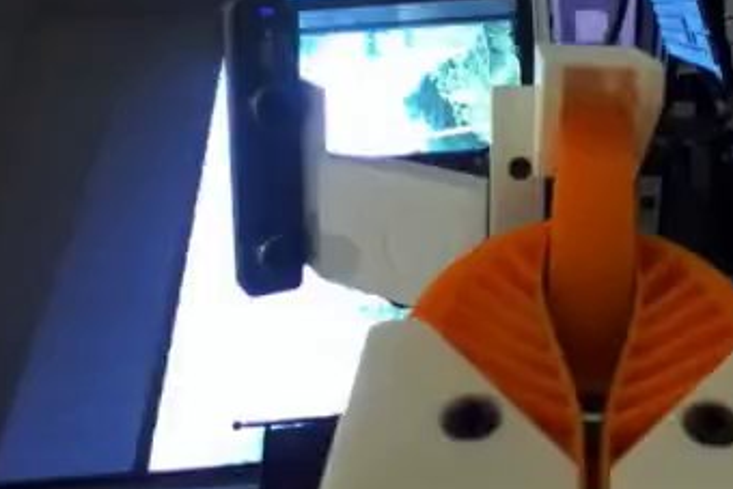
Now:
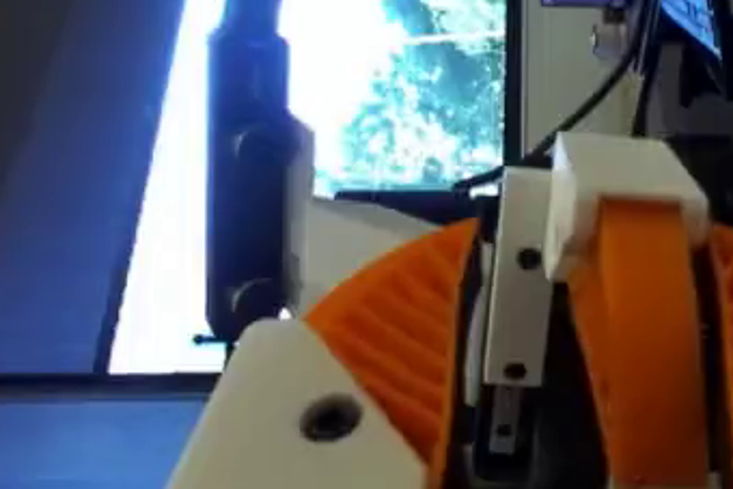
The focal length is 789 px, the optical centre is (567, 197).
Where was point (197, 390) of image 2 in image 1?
[232, 483]
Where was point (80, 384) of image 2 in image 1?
[122, 484]
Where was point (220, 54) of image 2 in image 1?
[234, 19]
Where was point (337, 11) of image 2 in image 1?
[360, 101]
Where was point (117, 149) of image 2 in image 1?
[155, 247]
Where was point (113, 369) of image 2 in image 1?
[153, 466]
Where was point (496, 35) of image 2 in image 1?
hidden
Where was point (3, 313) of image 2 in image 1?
[48, 416]
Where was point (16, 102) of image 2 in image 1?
[59, 210]
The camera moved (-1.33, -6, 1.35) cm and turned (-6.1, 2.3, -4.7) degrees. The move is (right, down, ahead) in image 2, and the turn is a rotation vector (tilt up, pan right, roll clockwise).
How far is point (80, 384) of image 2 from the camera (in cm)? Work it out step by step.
Same point in image 1: (122, 484)
Lens distortion: small
Corrected for the turn = (122, 484) rotated by (6.1, -2.3, 4.7) degrees = (75, 360)
Parallax in y = 360 - 384 = -24 px
Pixels from centre = 360 - 197 = 163 px
Depth = (focal length * move down - pixels from centre * move ahead) / parallax = (789 * (-6) - 163 * 1.35) / (-24) = (-4734 - 220.05) / (-24) = -4954.05 / (-24) = 206.4 cm
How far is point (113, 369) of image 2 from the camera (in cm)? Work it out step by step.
Same point in image 1: (153, 466)
Lens distortion: small
Corrected for the turn = (153, 466) rotated by (6.1, -2.3, 4.7) degrees = (107, 345)
Parallax in y = 345 - 369 = -24 px
Pixels from centre = 345 - 197 = 148 px
Depth = (focal length * move down - pixels from centre * move ahead) / parallax = (789 * (-6) - 148 * 1.35) / (-24) = (-4734 - 199.8) / (-24) = -4933.8 / (-24) = 205.6 cm
